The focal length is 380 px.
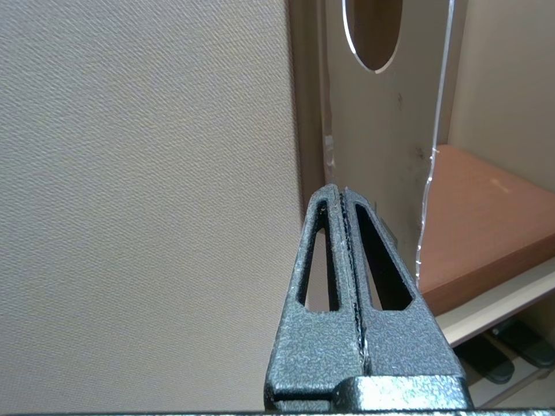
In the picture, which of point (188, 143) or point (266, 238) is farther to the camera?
point (266, 238)

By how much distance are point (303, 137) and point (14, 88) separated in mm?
126

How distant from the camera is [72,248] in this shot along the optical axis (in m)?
0.187

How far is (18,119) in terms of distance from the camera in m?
0.156

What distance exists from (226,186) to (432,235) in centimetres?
59.8

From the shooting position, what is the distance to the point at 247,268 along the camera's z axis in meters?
0.239

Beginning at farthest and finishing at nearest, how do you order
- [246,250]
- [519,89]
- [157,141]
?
1. [519,89]
2. [246,250]
3. [157,141]

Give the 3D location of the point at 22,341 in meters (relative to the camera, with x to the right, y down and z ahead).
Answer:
(-0.129, 0.068, 0.198)

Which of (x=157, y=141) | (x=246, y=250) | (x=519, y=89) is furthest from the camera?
(x=519, y=89)

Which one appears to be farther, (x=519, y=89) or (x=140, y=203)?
(x=519, y=89)

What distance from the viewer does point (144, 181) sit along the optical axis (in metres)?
0.186

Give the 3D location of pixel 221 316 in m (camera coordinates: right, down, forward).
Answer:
(-0.036, 0.071, 0.249)

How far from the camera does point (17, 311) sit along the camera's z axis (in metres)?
0.190

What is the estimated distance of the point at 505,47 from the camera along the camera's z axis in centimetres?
82.4

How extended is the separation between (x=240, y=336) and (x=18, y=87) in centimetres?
19.2

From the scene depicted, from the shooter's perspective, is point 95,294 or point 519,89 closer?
point 95,294

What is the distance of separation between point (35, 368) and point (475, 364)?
99.1 centimetres

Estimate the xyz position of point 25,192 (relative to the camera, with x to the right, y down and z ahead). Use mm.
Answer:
(-107, -7, 168)

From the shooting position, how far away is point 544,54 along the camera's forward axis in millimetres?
746

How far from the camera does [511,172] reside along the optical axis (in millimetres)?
896

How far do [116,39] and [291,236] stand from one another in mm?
142

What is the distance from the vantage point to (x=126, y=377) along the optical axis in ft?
0.780

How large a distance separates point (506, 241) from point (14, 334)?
741mm
